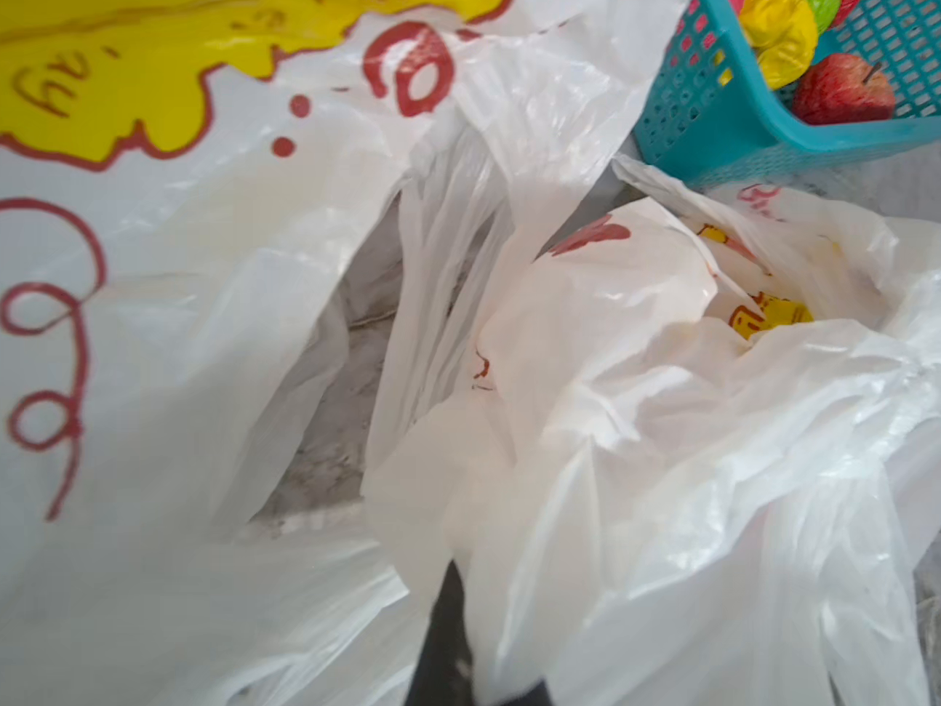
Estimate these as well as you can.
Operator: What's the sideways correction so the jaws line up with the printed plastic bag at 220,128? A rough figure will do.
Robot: left 5 centimetres
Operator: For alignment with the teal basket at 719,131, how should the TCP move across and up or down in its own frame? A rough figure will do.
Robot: right 13 centimetres, up 5 centimetres
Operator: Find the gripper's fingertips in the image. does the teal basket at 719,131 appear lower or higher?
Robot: higher
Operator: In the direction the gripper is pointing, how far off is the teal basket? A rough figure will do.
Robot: 21 centimetres
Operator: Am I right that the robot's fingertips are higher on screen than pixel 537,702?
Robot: yes
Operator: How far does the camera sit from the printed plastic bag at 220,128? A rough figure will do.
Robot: 10 centimetres
